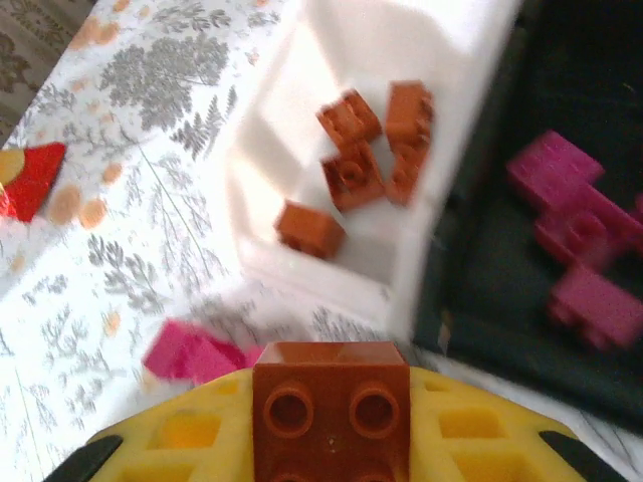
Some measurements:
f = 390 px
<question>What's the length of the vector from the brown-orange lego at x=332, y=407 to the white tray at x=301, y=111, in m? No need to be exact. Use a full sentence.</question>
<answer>The vector from the brown-orange lego at x=332, y=407 to the white tray at x=301, y=111 has a length of 0.21 m.</answer>
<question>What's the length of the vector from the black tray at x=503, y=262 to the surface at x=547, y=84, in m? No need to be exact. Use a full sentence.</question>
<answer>The vector from the black tray at x=503, y=262 to the surface at x=547, y=84 has a length of 0.11 m.</answer>
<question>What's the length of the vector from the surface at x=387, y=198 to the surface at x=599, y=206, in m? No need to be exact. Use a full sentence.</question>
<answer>The vector from the surface at x=387, y=198 to the surface at x=599, y=206 has a length of 0.11 m.</answer>
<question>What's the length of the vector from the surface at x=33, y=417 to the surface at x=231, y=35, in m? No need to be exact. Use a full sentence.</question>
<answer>The vector from the surface at x=33, y=417 to the surface at x=231, y=35 has a length of 0.35 m.</answer>
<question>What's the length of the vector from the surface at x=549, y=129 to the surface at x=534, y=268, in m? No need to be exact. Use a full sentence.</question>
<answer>The vector from the surface at x=549, y=129 to the surface at x=534, y=268 has a length of 0.08 m.</answer>
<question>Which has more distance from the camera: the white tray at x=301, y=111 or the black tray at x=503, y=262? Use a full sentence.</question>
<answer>Depth comparison of the black tray at x=503, y=262 and the white tray at x=301, y=111: the farther is the white tray.</answer>
